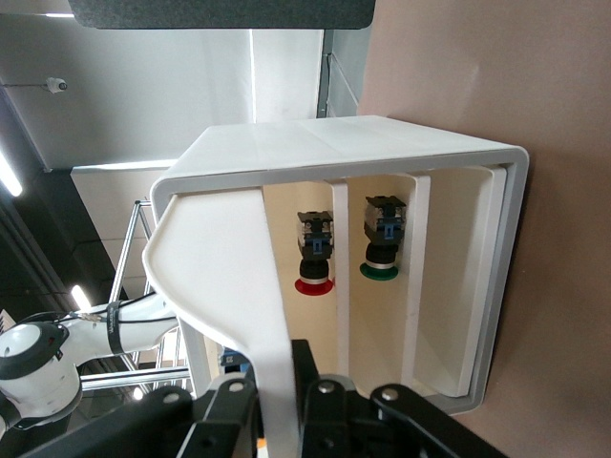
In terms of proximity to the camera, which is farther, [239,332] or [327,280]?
[327,280]

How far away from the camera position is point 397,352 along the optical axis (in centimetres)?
37.6

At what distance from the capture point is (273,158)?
0.952 ft

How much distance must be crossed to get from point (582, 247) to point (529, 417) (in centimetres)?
16.6

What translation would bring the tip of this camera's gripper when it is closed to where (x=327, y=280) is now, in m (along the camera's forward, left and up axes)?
(0.210, -0.030, 0.015)

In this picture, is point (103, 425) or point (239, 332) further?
point (239, 332)

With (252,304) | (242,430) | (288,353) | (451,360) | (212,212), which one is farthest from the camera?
(451,360)

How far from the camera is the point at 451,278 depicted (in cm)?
37.8

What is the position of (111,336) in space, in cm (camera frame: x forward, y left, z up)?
(70.2, 37.7, -19.8)

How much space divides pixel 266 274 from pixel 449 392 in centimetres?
33.2

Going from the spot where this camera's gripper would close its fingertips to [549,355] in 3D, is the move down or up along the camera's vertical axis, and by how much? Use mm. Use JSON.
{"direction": "down", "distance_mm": 36}

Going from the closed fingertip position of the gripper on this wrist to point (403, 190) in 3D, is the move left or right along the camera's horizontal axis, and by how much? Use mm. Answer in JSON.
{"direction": "right", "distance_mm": 96}

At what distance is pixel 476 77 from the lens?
1.192 feet

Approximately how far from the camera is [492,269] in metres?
0.332

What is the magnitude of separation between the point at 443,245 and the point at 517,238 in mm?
67

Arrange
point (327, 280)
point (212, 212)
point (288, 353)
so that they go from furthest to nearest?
point (327, 280)
point (212, 212)
point (288, 353)

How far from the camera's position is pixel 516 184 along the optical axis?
0.299 metres

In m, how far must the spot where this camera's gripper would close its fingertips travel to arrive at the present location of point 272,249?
0.058

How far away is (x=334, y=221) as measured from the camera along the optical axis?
297mm

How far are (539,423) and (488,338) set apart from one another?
7.8 centimetres

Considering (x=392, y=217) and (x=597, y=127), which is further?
(x=392, y=217)

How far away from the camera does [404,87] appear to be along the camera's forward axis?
0.530 metres

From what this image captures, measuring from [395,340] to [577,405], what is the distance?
154 millimetres

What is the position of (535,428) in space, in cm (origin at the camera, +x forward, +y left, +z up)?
(31.7, -19.6, -16.9)

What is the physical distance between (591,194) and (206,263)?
25.5 cm

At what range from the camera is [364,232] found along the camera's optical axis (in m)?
0.367

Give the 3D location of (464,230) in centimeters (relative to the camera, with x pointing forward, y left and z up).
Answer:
(34.8, -14.7, 0.2)
